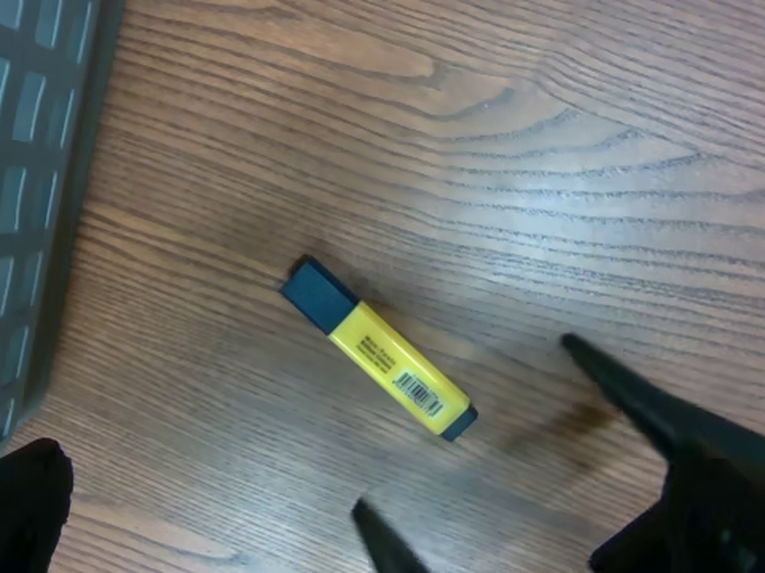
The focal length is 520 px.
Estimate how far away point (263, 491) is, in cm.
28.6
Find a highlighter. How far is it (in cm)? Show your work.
Position in the image: (432, 398)
Opposite edges: (293, 272), (464, 427)
Span in the image = √((464 − 293)² + (427 − 272)²) = 231 px
Physical span ≈ 11.4 cm
Distance from the camera = focal length × physical span ÷ span in the image = 520 × 11.4 ÷ 231 = 25.7 cm
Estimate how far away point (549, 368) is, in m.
0.26
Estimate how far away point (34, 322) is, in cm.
24.0
